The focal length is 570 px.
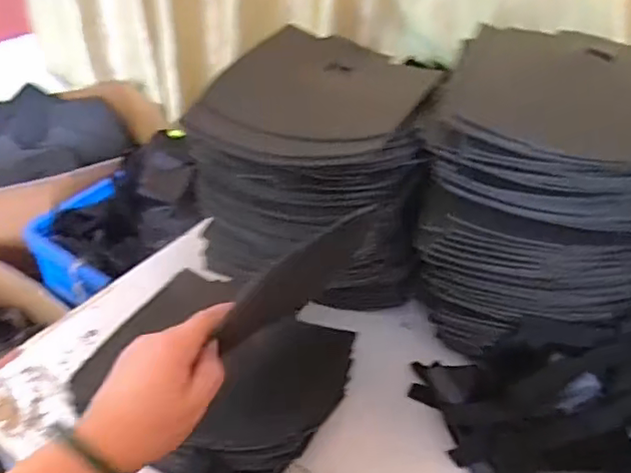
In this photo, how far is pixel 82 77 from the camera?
1.585 metres

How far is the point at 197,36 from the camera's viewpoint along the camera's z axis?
124.9cm

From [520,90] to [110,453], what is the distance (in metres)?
0.483

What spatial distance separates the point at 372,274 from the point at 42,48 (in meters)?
1.399

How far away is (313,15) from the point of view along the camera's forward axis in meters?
1.034

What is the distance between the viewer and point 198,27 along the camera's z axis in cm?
123.9

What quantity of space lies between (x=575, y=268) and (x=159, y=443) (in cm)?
40.5

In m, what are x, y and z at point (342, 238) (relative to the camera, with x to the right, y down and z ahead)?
(0.030, 0.002, 0.644)

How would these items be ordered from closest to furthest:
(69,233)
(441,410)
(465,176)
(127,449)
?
(127,449) < (465,176) < (441,410) < (69,233)

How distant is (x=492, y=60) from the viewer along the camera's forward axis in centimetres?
56.7

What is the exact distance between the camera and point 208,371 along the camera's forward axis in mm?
400

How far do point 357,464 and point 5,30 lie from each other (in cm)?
161.4

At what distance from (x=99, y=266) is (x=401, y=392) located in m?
0.564

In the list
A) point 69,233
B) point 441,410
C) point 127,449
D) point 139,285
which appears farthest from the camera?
point 69,233

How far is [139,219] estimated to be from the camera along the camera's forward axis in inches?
41.16

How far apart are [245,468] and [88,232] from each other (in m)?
0.654

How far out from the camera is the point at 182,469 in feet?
1.684

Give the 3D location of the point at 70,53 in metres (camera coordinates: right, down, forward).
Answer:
(-0.667, -0.498, 1.553)

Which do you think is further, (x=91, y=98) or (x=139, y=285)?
(x=91, y=98)

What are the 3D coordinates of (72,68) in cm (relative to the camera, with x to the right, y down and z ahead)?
(-68.0, -47.0, 159.6)

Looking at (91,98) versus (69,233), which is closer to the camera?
(69,233)

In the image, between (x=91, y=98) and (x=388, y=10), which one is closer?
(x=388, y=10)

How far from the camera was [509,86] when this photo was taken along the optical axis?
0.569 m
